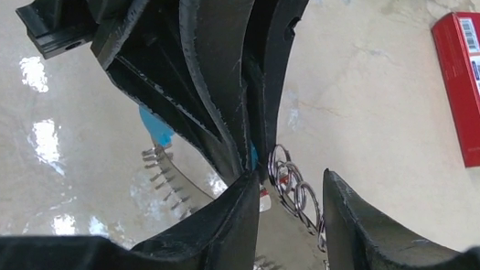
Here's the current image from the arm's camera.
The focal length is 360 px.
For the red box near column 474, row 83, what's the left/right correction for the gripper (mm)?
right 211 mm
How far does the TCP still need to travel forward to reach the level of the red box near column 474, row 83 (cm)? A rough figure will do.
approx. 23 cm
